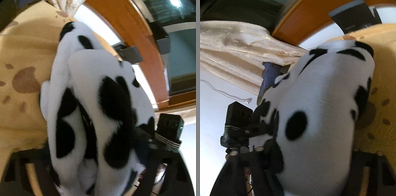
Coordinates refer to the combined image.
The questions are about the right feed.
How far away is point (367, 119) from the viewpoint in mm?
91

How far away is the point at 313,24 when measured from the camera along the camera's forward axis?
0.211 metres

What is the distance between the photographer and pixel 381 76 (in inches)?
3.48

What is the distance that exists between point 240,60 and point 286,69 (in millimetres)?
417

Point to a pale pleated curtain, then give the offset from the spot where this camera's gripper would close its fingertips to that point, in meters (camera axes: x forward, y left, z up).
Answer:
[234,50], offset (0.188, 0.311, 0.268)

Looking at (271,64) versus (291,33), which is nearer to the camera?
(291,33)

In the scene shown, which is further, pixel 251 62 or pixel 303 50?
pixel 251 62

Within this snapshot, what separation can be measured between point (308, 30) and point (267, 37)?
16.1 centimetres

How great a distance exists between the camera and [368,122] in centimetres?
8.8

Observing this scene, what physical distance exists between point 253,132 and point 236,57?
64.8 cm

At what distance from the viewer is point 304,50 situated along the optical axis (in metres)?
0.343

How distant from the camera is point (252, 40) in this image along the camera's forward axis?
31.0 centimetres

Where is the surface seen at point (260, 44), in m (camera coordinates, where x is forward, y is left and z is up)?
(0.326, 0.165, 0.230)

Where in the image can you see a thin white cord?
(219, 90)

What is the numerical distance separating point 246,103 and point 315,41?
3.504 ft

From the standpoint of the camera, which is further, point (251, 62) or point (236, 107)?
point (251, 62)

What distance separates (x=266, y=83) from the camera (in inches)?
15.20

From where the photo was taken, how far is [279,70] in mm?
402

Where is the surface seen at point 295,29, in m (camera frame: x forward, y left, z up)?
(0.253, 0.016, 0.235)
